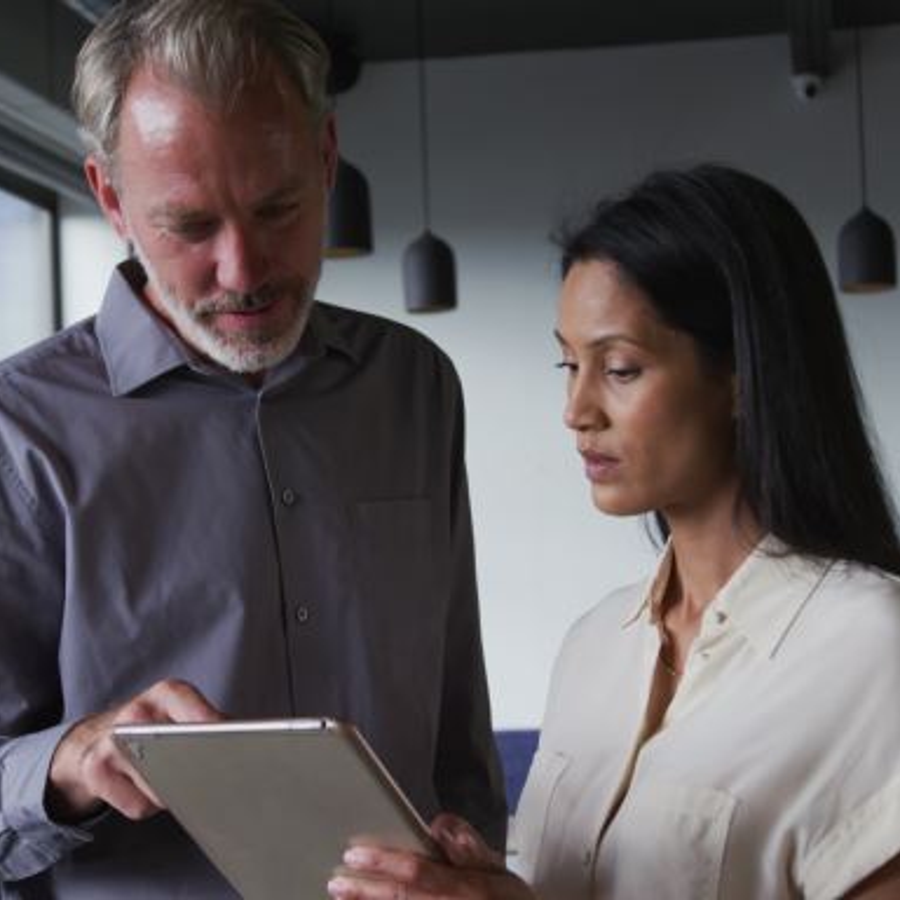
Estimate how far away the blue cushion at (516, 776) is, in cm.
743.4
